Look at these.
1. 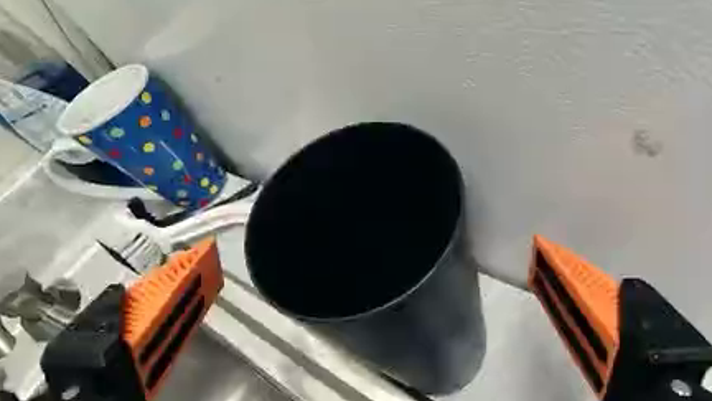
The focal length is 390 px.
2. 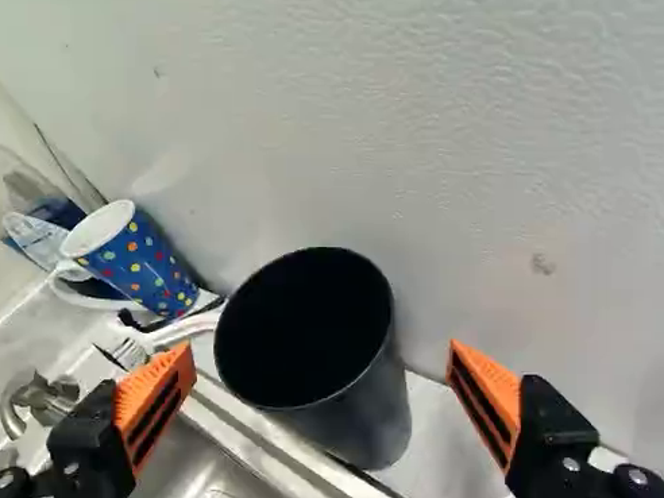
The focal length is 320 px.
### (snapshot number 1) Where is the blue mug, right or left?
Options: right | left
left

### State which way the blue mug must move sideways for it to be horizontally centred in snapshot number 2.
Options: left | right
right

